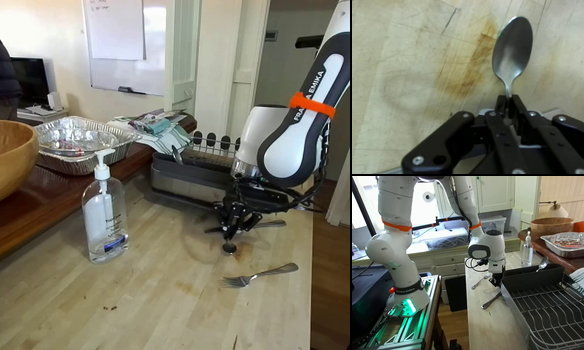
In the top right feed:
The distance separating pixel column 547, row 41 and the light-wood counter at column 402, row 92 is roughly 13.6 centimeters.
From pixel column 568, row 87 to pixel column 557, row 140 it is 10.3 centimeters.
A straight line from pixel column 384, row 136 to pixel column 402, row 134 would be 1.6 centimeters long.
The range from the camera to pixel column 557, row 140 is 9.0 centimeters.
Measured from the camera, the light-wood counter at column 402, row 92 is 15.3 centimeters away.
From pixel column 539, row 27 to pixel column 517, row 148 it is 11.4 centimeters.
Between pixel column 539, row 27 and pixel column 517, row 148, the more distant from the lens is pixel column 539, row 27.
